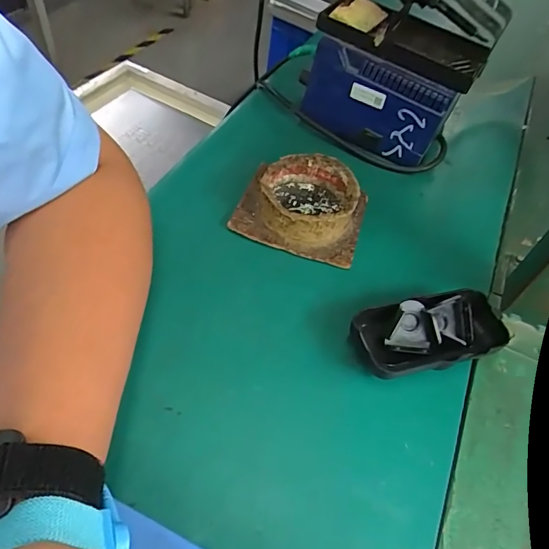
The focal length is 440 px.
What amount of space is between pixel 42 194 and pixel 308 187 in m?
0.235

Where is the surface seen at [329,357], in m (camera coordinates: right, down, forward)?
(0.040, 0.060, 0.319)

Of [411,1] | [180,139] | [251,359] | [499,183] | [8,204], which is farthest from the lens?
[180,139]

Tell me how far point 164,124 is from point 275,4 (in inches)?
30.49

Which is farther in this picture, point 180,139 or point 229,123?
point 180,139

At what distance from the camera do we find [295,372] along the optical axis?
1.022 feet

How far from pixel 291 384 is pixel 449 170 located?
30.3 cm

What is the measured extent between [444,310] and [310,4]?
4.474 feet

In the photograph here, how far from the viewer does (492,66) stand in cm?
49.8

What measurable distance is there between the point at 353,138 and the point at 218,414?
0.321 m

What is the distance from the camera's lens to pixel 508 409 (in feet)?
1.006

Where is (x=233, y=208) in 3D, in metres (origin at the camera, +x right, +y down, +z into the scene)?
(-0.037, -0.060, 0.395)

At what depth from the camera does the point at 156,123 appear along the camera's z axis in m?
0.881

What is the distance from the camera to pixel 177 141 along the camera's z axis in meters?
0.853

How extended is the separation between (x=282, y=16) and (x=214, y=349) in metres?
1.419

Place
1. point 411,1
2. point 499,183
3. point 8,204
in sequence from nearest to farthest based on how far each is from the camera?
point 8,204 < point 411,1 < point 499,183

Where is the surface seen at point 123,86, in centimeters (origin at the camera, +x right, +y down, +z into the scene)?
(-32.1, -39.7, 92.8)

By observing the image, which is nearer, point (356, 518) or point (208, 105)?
point (356, 518)

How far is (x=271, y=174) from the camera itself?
1.292ft

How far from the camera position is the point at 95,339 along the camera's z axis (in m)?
0.226

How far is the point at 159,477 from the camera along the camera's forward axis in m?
0.262

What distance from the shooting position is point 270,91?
50.5 cm

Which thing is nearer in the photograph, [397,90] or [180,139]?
[397,90]
